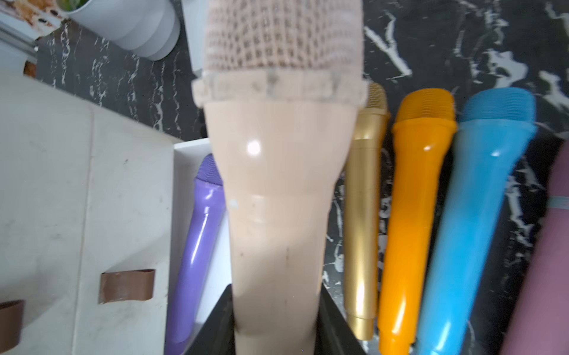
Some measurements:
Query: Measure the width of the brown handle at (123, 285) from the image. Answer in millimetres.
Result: 21mm
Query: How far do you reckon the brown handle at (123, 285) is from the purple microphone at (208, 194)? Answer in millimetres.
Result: 106mm
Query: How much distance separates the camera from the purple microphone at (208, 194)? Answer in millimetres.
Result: 230mm
